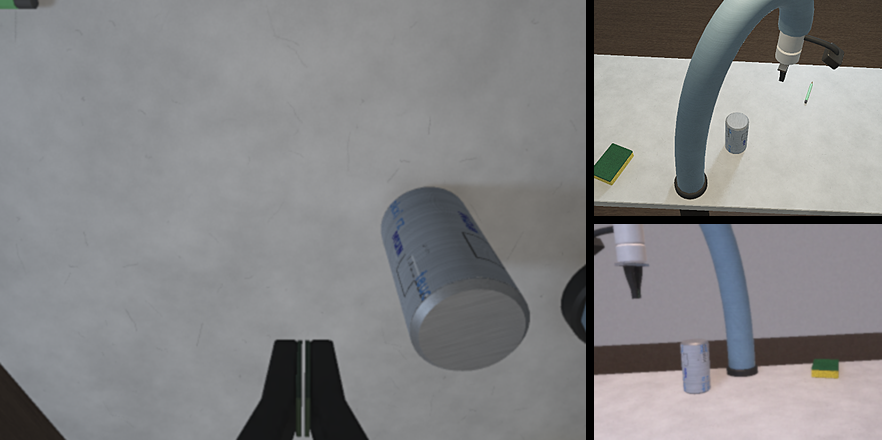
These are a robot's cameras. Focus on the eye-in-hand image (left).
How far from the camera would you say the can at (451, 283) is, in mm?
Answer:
It's about 262 mm away.
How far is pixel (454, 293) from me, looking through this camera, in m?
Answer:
About 0.260 m.
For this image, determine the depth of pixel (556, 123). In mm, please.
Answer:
I'd estimate 340 mm.
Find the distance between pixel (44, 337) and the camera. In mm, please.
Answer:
It's about 438 mm away.
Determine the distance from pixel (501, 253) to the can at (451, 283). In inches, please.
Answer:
They're about 6.0 in apart.
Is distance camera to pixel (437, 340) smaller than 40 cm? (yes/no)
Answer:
Yes
